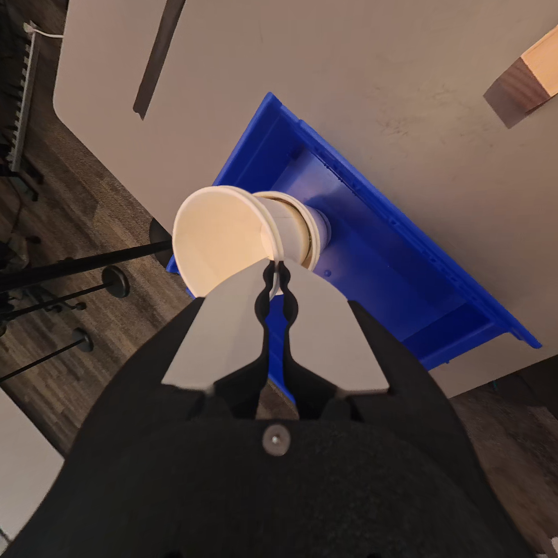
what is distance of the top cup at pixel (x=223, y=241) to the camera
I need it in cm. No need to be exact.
18 cm
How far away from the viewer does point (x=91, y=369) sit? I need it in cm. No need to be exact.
224 cm
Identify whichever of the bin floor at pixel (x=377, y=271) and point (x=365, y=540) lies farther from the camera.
the bin floor at pixel (x=377, y=271)
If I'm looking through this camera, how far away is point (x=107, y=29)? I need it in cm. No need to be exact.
32 cm
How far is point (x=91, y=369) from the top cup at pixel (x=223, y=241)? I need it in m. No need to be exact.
2.85 m
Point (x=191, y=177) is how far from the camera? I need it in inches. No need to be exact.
14 in
